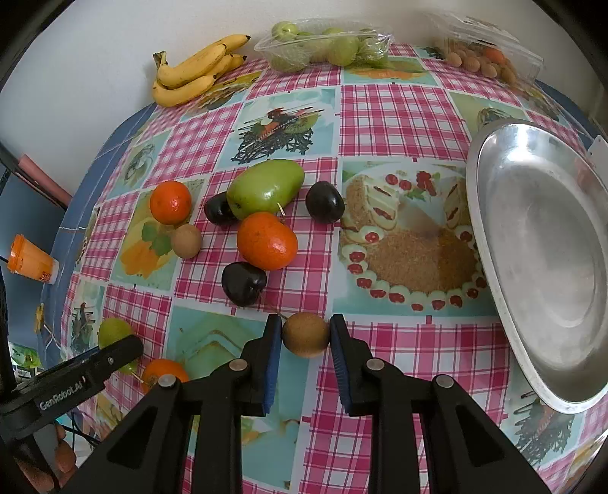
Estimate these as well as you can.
Depth reading at the surface at (231, 133)?
A: 226mm
B: 432mm
A
What's the camera depth reading for the surface at (282, 390)?
A: 124mm
B: 236mm
C: 857mm
D: 450mm
A
How far off is the surface at (403, 94) from the surface at (363, 423)?
A: 33mm
B: 294mm
C: 141mm
D: 68mm
B
Is the surface at (403, 94) less than 100mm from the camera?
A: Yes
B: No
B
is the surface at (125, 339) nearer to camera compared to the surface at (308, 439)
A: No
B: Yes
A
What's the depth of the surface at (440, 83) in this frame?
A: 630mm
B: 337mm
C: 180mm
D: 1176mm
C
Compute the norm of the vector from the surface at (231, 133) to the surface at (308, 439).
A: 157mm
B: 287mm
B
the depth at the surface at (363, 423)?
A: 59mm
B: 189mm
C: 106mm
C
